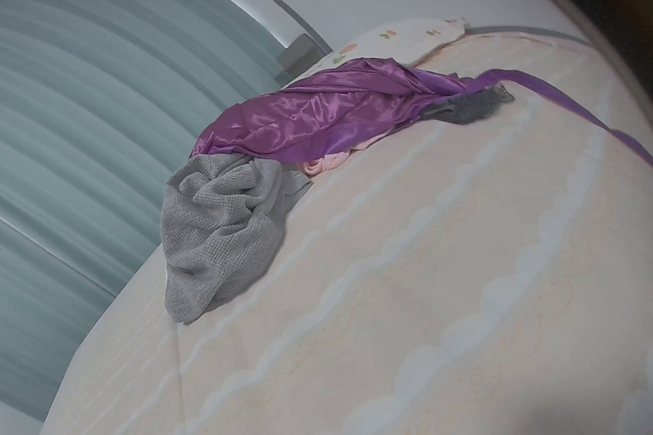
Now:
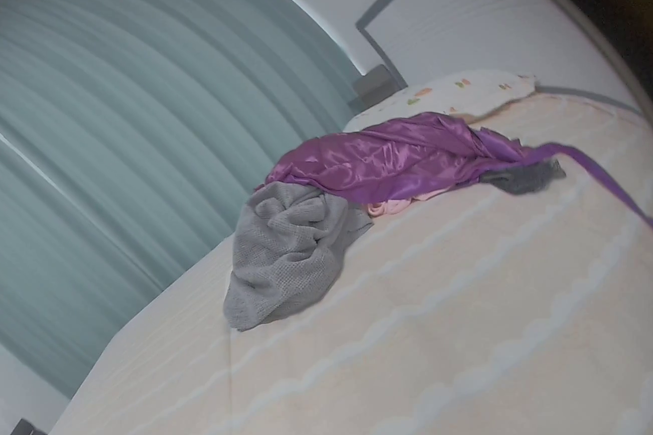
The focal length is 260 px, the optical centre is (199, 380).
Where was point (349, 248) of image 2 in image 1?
[289, 212]
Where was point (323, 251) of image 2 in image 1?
[259, 218]
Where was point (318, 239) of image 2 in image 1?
[252, 207]
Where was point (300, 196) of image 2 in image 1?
[227, 166]
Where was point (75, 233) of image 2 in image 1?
[17, 254]
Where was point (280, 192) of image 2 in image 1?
[204, 165]
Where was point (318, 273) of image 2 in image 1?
[257, 243]
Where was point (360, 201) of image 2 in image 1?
[294, 161]
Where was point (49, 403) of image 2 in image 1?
[27, 433]
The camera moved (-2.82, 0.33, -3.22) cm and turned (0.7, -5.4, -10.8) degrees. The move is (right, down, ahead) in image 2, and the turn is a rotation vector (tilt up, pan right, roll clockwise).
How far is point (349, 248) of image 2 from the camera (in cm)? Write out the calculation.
Same point in image 1: (289, 212)
Lens distortion: too large to triangulate
Depth: about 27.6 cm
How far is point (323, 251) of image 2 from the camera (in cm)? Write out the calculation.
Same point in image 1: (259, 218)
Lens distortion: too large to triangulate
Depth: about 25.0 cm
